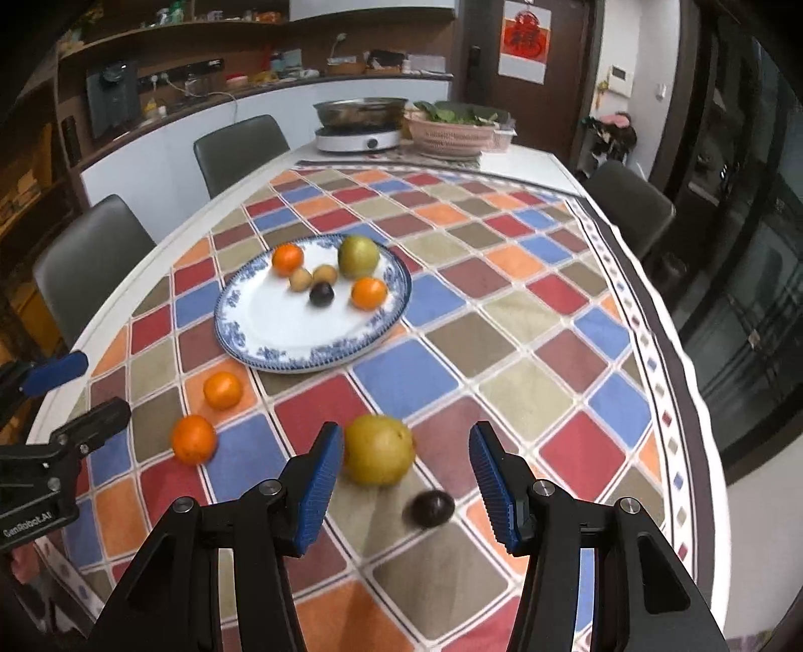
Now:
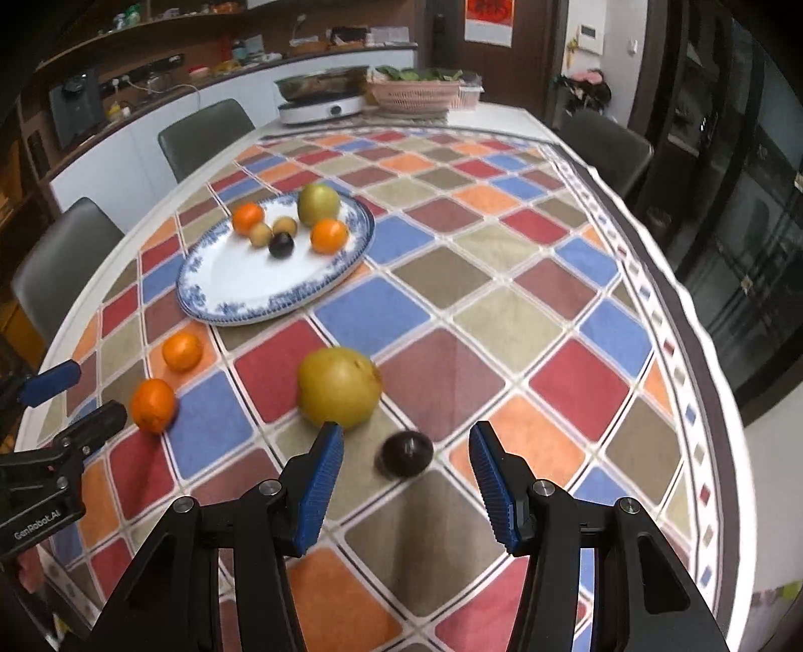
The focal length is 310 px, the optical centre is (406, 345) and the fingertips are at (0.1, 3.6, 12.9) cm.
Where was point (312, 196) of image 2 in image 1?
[354, 249]
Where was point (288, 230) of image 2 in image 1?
[328, 280]
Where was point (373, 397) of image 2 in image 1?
[409, 463]
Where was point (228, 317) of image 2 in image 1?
[269, 363]
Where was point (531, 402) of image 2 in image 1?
[539, 468]
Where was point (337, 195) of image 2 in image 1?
[375, 247]
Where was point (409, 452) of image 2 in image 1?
[434, 508]
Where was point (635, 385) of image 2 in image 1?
[631, 455]
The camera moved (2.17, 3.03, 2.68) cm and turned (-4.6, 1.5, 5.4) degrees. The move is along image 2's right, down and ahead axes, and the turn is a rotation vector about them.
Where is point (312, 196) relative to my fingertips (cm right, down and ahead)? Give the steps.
In image 1: (354, 249)
Lens distortion: too large to triangulate
Depth ≈ 27.7 cm
Right of the camera ≈ -9.4 cm
Down from the camera ≈ -15.1 cm
From the fingertips = (right, down, depth) - fingertips = (-9.4, -15.1, 27.7) - (0.1, 3.6, 12.9) = (-9.5, -18.7, 14.8) cm
Would closing now pinch that exact spot? no
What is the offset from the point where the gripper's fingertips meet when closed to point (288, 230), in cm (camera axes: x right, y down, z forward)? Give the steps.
In image 1: (328, 280)
Lens distortion: too large to triangulate
Depth ≈ 28.4 cm
Right of the camera ≈ -12.0 cm
Down from the camera ≈ -11.7 cm
From the fingertips = (right, down, depth) - fingertips = (-12.0, -11.7, 28.4) - (0.1, 3.6, 12.9) = (-12.1, -15.3, 15.5) cm
Would closing now pinch that exact spot? no
